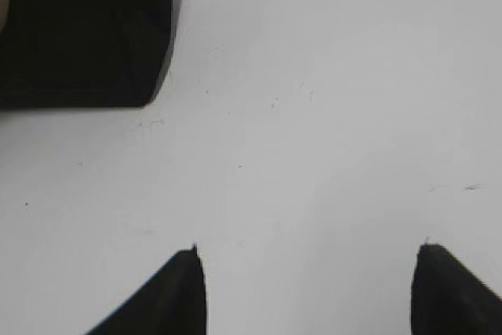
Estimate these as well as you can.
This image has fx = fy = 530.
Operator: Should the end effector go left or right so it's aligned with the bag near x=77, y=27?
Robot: From what I can see, left.
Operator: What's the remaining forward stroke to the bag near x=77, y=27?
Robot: 28.5 centimetres in the pointing direction.
